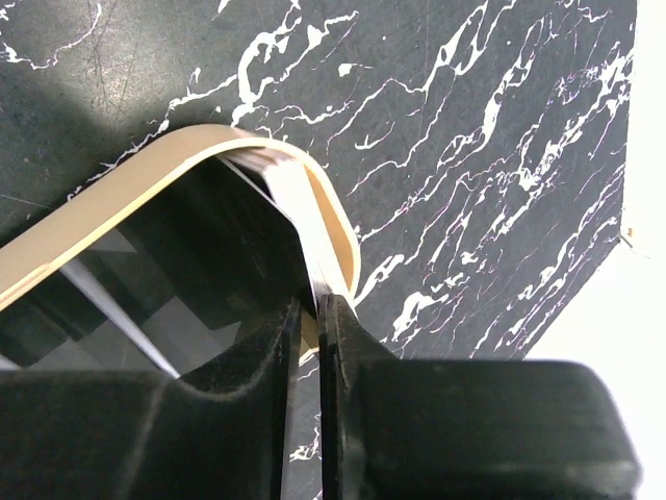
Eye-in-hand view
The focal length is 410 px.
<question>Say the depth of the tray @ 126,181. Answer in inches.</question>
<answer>approximately 5.1 in</answer>
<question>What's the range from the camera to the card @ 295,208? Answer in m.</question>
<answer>approximately 0.148 m</answer>
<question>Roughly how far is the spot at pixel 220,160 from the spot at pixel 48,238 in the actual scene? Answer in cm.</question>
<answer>approximately 6.1 cm</answer>
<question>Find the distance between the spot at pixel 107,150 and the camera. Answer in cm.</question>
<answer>approximately 14.3 cm</answer>
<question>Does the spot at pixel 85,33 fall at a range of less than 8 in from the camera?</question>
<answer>yes</answer>
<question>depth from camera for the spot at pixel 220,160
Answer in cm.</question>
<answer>approximately 15.2 cm</answer>
